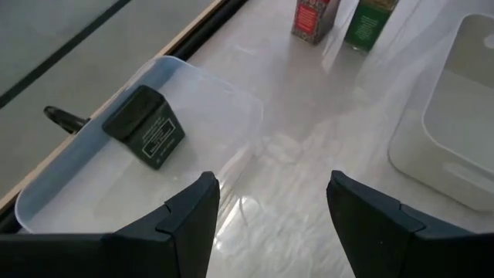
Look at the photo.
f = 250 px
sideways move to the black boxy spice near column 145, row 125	Left: 4.2 inches.
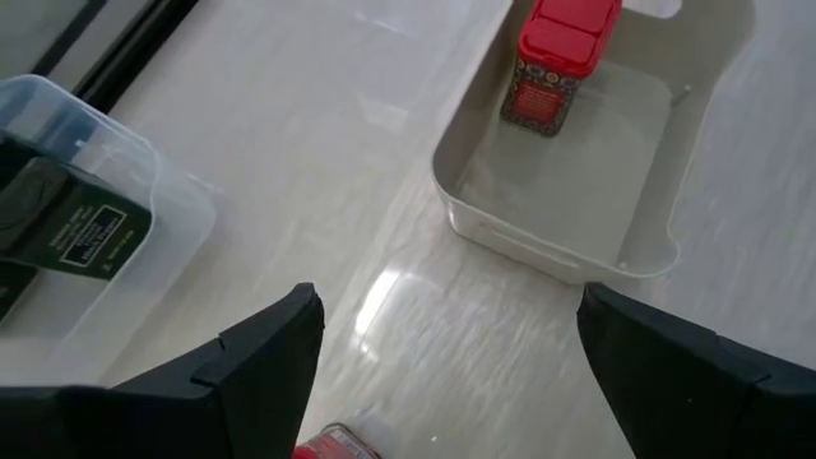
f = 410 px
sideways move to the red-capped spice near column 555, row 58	Right: 2.8 inches.
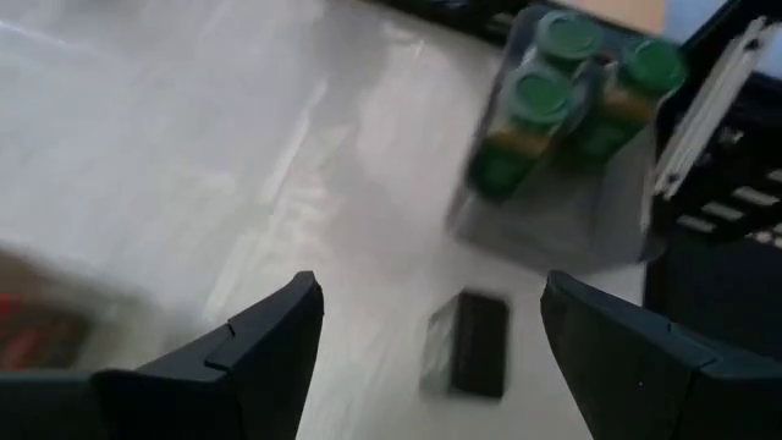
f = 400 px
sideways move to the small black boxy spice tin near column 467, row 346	Right: 1.1 inches.
